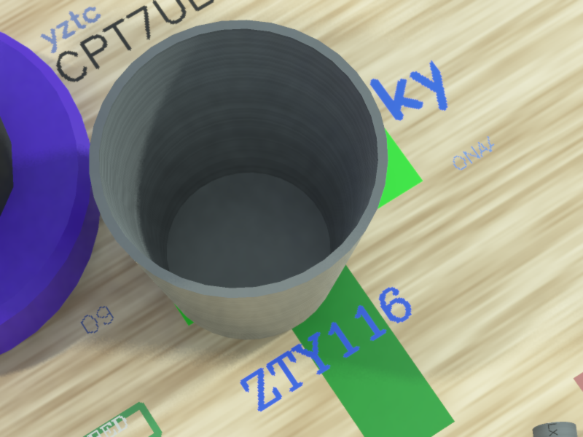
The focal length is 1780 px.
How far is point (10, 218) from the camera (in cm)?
58.0
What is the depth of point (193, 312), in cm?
56.6
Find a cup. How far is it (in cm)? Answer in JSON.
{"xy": [240, 172], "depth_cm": 61.7}
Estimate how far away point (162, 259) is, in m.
0.597
